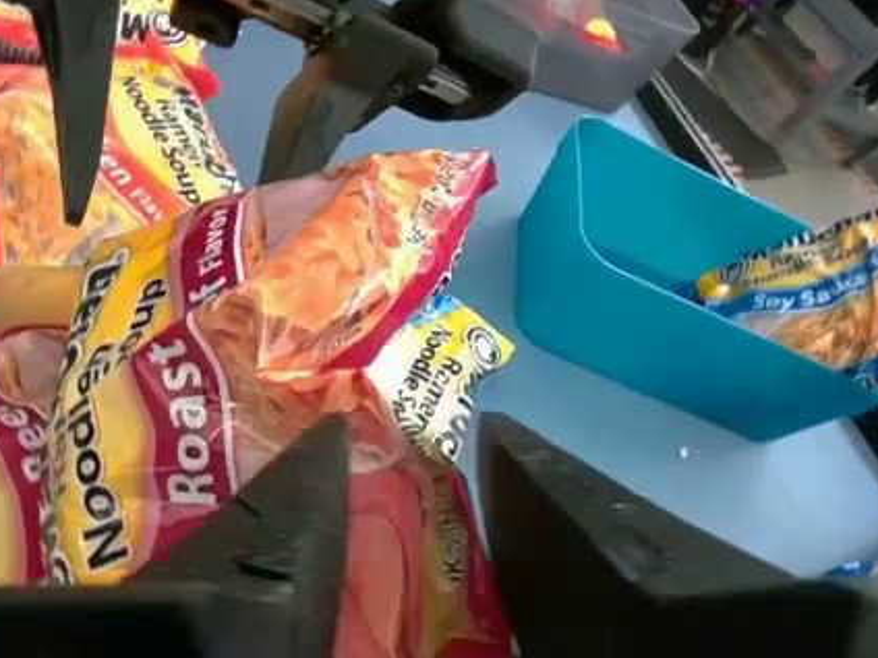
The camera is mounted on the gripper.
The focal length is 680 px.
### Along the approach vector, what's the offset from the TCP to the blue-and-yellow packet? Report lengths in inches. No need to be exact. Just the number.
9

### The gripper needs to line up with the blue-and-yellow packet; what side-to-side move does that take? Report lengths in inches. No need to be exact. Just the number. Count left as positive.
-9

